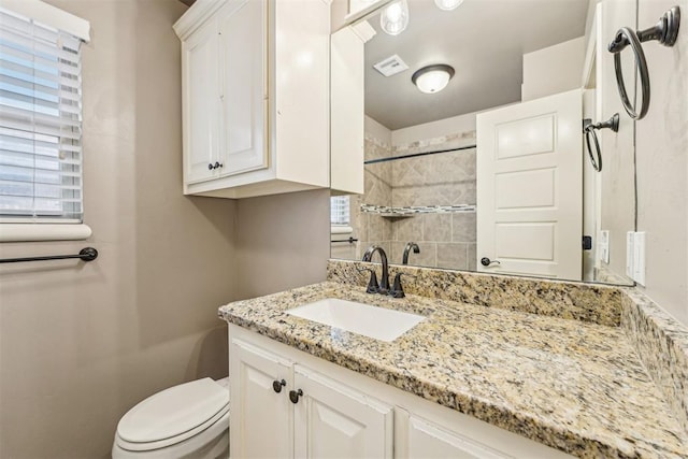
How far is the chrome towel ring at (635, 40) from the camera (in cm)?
50.8
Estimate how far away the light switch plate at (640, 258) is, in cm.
64.2
